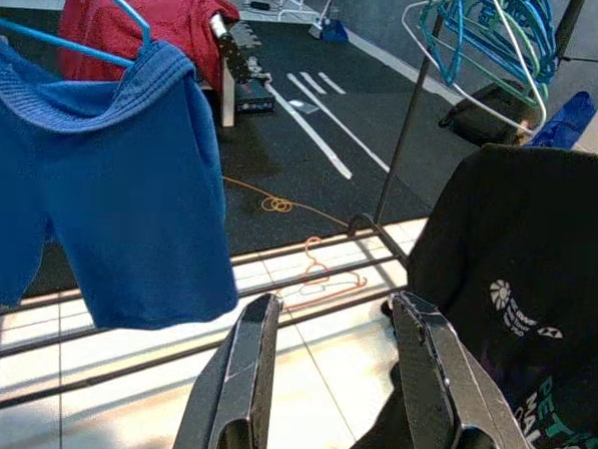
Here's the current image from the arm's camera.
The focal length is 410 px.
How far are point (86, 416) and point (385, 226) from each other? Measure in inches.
39.9

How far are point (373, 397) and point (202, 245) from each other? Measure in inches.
26.8

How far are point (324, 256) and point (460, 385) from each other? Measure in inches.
46.4

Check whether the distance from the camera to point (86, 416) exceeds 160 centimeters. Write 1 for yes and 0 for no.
0

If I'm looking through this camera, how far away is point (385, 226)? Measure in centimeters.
141.6

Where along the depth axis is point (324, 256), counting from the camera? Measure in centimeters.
125.2

